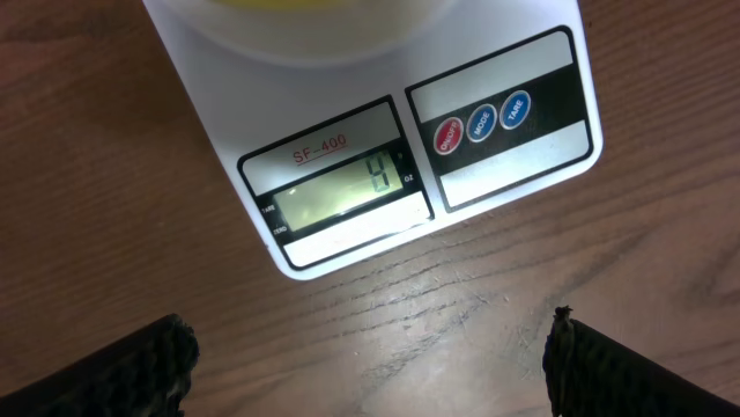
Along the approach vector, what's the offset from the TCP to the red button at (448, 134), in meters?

0.080 meters

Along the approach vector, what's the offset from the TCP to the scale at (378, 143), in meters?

0.078 meters

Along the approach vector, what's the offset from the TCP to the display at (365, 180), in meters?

0.076 meters

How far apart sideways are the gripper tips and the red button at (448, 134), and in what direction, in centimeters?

right: 3.1 centimeters

